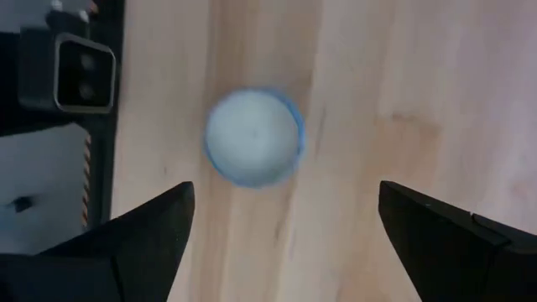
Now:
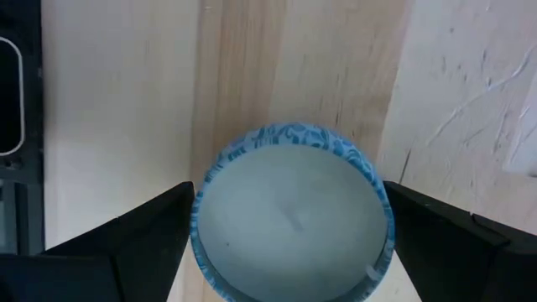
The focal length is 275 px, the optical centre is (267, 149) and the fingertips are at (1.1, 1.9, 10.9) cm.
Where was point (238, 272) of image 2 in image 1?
[228, 163]
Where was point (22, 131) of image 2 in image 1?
[111, 97]
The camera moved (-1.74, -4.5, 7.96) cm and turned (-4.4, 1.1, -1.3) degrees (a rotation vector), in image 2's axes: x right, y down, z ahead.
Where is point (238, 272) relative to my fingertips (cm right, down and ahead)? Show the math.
Match in image 1: (228, 163)
Lens distortion: small
With the camera's turn undone = (228, 163) rotated by (4.4, -1.1, 1.3) degrees = (223, 141)
Disparity in y = 141 − 272 = -131 px
Pixels from centre = 141 − 149 = -8 px
Depth = (focal length × move down − pixels from centre × move ahead) ÷ disparity = (275 × (-4.5) − (-8) × 7.96) ÷ (-131) = (-1237.5 − (-63.68)) ÷ (-131) = -1173.82 ÷ (-131) = 9.0 cm
Right of the camera = (x − centre x) × depth ÷ focal length = (238 − 267) × 9.0 ÷ 275 = -0.9 cm
Down from the camera = (y − centre y) × depth ÷ focal length = (272 − 149) × 9.0 ÷ 275 = 4.0 cm
Offset = (right, down, depth) − fingertips = (-0.9, 4.0, 9.0) − (1.1, 1.9, 10.9) = (-2.0, 2.1, -1.9) cm
If I closed now, would that point be between the fingertips? maybe
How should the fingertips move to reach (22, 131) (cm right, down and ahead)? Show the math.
Match in image 1: (111, 97)
Lens distortion: small
With the camera's turn undone = (111, 97) rotated by (4.4, -1.1, 1.3) degrees = (102, 70)
Disparity in x = 102 − 22 = 80 px
Pixels from centre = 102 − 267 = -165 px
Depth = (focal length × move right − pixels from centre × move ahead) ÷ disparity = (275 × (-1.74) − (-165) × 7.96) ÷ 80 = (-478.5 − (-1313.4)) ÷ 80 = 834.9 ÷ 80 = 10.4 cm
Right of the camera = (x − centre x) × depth ÷ focal length = (22 − 267) × 10.4 ÷ 275 = -9.3 cm
Down from the camera = (y − centre y) × depth ÷ focal length = (131 − 149) × 10.4 ÷ 275 = -0.7 cm
Offset = (right, down, depth) − fingertips = (-9.3, -0.7, 10.4) − (1.1, 1.9, 10.9) = (-10.4, -2.6, -0.5) cm
If I closed now, would that point be between the fingertips? no
